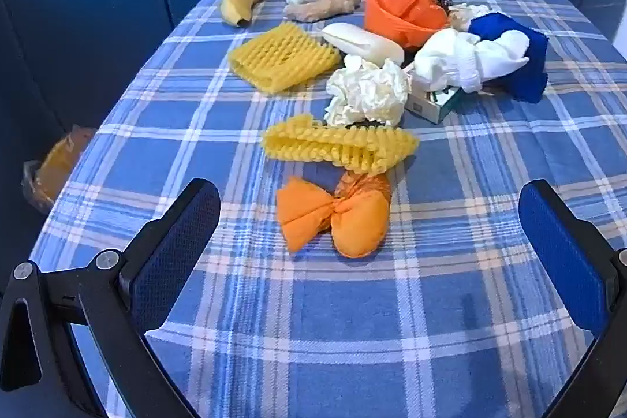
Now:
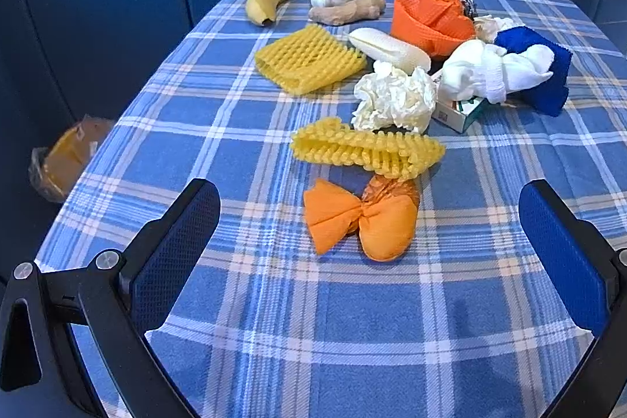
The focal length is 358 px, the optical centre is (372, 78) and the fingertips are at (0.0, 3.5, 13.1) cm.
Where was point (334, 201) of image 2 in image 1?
[306, 198]
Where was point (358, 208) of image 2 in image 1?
[330, 204]
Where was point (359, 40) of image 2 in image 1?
[332, 36]
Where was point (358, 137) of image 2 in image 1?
[327, 133]
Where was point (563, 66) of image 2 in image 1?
[539, 51]
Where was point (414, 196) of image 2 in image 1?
[385, 190]
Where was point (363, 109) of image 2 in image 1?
[336, 104]
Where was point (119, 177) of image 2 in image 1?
[100, 184]
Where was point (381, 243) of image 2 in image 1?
[353, 239]
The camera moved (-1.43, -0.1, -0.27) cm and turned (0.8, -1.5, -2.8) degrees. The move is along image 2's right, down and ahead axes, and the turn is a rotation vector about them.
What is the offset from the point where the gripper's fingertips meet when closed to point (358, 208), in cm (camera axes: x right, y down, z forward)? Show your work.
Same point in image 1: (330, 204)
Lens distortion: too large to triangulate
Depth ~ 19.3 cm
Right of the camera ~ -0.8 cm
Down from the camera ~ 7.3 cm
Offset = (right, down, depth) - fingertips = (-0.8, 7.3, 19.3) - (0.0, 3.5, 13.1) = (-0.8, 3.8, 6.2) cm
Is that point where the fingertips would close? no
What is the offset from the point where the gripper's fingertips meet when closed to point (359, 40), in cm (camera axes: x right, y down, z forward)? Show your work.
Same point in image 1: (332, 36)
Lens distortion: too large to triangulate
Depth ~ 32.0 cm
Right of the camera = (x - centre x) * depth / focal length = (359 - 372) * 32.0 / 358 = -1.2 cm
Down from the camera = (y - centre y) * depth / focal length = (40 - 78) * 32.0 / 358 = -3.4 cm
Offset = (right, down, depth) - fingertips = (-1.2, -3.4, 32.0) - (0.0, 3.5, 13.1) = (-1.2, -6.9, 18.9) cm
Is that point where the fingertips would close? no
